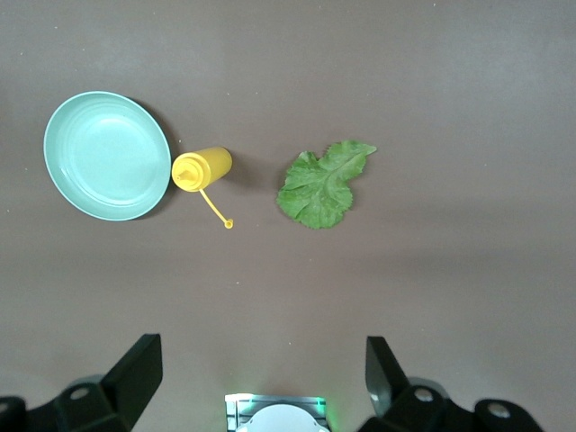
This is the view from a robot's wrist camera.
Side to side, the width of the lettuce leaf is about 10.2cm.
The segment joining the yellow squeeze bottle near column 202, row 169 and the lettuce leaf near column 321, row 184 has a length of 20.6cm.
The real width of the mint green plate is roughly 19.8cm.
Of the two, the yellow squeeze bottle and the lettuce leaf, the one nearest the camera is the yellow squeeze bottle.
